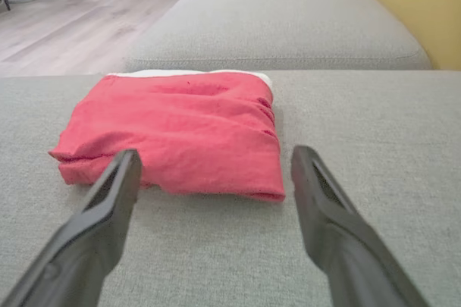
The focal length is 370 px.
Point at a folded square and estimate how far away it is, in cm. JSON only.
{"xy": [214, 160], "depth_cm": 23.4}
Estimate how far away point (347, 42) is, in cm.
64.7
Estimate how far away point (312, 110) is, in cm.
35.7
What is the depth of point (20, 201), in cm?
26.8
